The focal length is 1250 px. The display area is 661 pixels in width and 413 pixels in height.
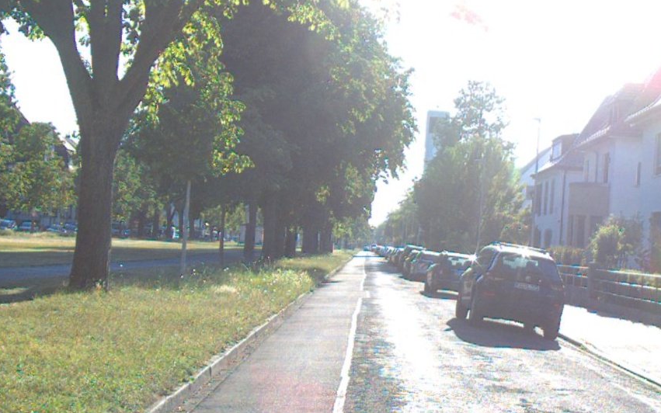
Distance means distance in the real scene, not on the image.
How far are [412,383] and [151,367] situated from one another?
10.2ft

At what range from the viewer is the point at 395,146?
7055 cm

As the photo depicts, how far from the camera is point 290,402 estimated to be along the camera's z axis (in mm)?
12784

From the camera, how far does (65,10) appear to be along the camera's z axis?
73.9 feet

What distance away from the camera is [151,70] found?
23.2 m

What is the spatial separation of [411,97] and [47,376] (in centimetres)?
6198

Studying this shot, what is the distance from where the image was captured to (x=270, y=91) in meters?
50.3

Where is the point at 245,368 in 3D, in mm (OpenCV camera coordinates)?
(-1111, 2037, 16580)

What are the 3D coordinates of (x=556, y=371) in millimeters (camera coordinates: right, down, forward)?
(3122, 2179, 17160)

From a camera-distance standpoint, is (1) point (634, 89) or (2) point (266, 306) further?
(1) point (634, 89)

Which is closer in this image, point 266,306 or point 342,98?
point 266,306

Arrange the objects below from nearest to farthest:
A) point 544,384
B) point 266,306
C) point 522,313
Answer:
1. point 544,384
2. point 522,313
3. point 266,306

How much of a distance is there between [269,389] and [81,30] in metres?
12.7

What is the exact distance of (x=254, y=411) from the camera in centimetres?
1215

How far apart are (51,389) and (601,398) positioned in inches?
249

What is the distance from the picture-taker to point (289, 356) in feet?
60.3

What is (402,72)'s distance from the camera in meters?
72.8

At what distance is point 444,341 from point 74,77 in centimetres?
796

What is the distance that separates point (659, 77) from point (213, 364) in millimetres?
53612

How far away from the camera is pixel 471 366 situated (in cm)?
1709

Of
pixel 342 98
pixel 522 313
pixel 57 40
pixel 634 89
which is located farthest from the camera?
pixel 634 89

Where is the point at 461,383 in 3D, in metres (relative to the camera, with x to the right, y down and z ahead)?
(1.57, 2.02, 14.86)
